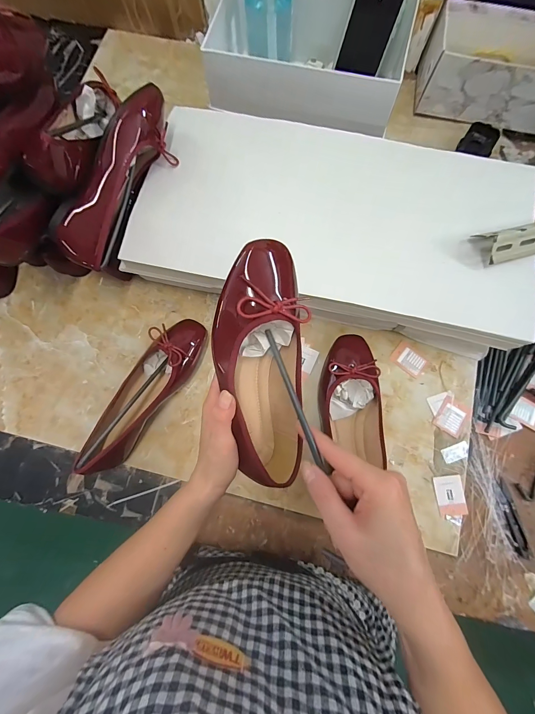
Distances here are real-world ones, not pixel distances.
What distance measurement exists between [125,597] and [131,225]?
1.433ft

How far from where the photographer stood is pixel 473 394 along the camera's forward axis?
1.438 feet

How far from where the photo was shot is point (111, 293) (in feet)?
1.592

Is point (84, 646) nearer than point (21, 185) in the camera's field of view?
Yes

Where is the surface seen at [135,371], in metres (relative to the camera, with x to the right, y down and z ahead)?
(-0.190, 0.021, 0.429)

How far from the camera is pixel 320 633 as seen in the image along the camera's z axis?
23.8 centimetres

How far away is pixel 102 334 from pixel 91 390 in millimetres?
87

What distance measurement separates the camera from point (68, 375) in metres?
0.457

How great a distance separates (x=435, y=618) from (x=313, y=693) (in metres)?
0.095

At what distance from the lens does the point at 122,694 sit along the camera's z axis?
17.4 cm

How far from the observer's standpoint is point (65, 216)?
378mm

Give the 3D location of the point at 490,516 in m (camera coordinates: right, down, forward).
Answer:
(0.302, 0.217, 0.399)

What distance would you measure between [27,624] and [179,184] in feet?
1.737

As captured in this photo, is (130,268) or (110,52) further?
(110,52)

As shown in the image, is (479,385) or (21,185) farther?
(479,385)

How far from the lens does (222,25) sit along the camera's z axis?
475 mm

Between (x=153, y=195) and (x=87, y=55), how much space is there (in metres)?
0.457

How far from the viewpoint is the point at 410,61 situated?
56.1 cm

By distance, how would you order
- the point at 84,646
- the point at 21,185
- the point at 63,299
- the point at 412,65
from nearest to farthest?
1. the point at 84,646
2. the point at 21,185
3. the point at 63,299
4. the point at 412,65

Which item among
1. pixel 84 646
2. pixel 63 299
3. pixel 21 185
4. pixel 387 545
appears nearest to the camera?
pixel 387 545

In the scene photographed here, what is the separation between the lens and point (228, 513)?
0.408m

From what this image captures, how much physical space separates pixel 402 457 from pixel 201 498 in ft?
0.933

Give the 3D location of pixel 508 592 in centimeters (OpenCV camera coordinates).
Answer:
(30.9, 30.2, 37.6)
